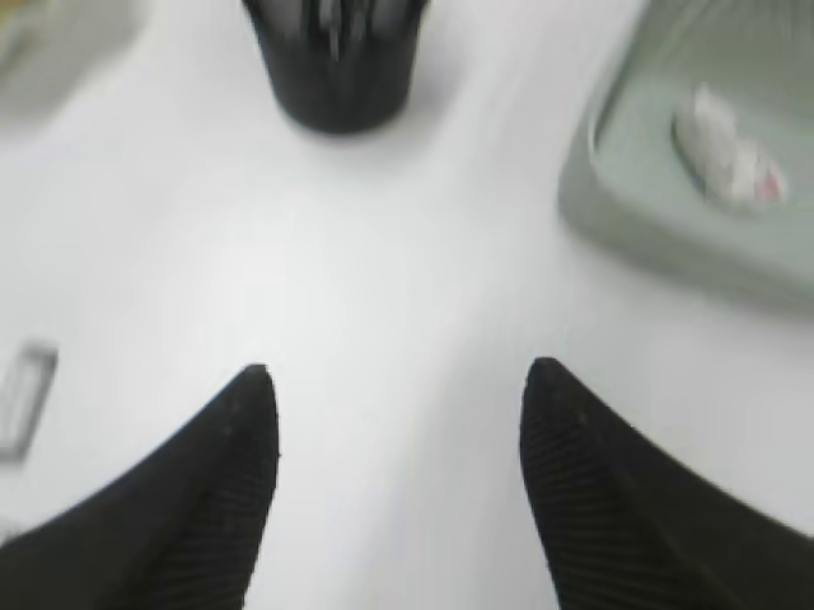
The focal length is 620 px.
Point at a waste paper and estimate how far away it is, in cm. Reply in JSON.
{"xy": [725, 155], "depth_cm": 32.4}
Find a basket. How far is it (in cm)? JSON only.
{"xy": [636, 215], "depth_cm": 25.9}
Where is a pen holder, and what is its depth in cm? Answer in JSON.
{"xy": [337, 57], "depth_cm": 26.6}
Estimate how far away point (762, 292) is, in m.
0.311
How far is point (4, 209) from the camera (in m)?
0.316
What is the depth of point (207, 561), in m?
0.080
